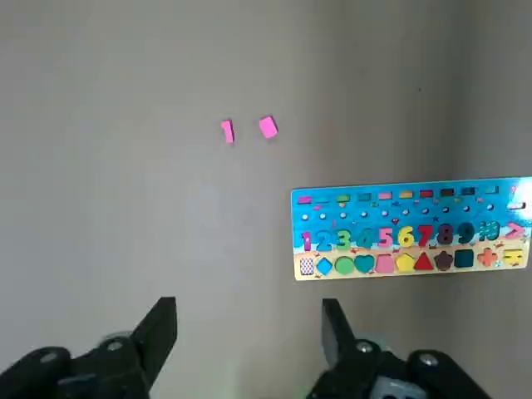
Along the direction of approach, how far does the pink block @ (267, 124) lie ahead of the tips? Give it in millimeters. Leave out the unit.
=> 422
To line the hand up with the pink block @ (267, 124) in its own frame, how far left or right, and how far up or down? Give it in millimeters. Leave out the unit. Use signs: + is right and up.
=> 1, 136
